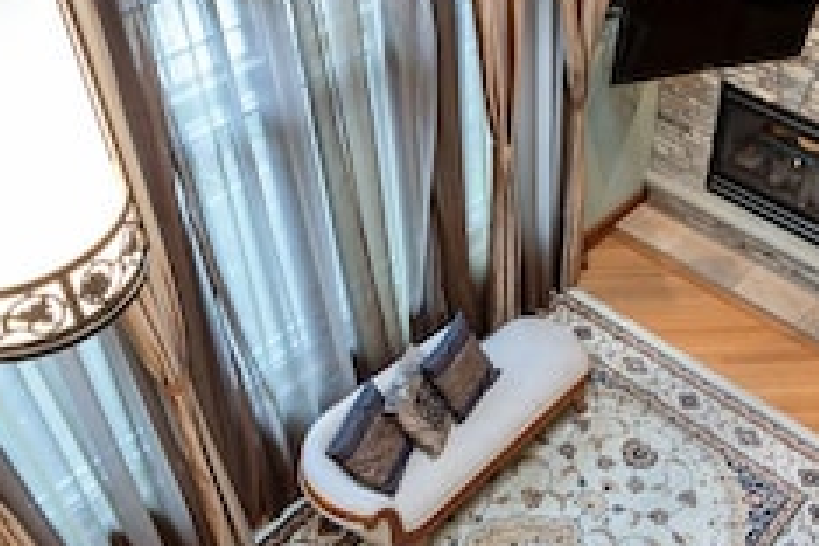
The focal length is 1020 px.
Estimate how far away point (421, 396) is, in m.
3.729
